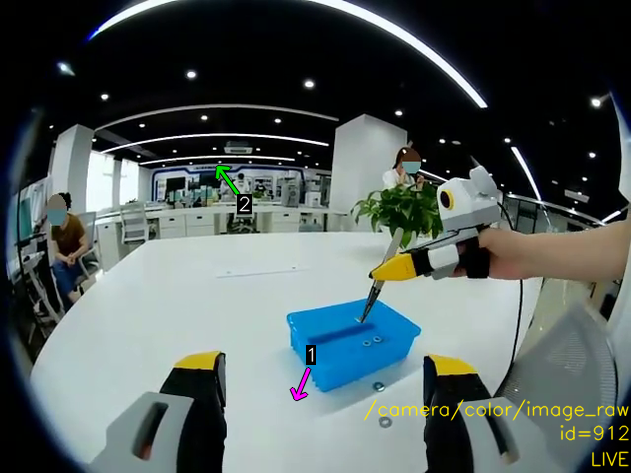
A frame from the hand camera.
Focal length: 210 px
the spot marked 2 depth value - 4.50 m
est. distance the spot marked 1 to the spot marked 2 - 5.69 m
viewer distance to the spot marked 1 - 0.20 m
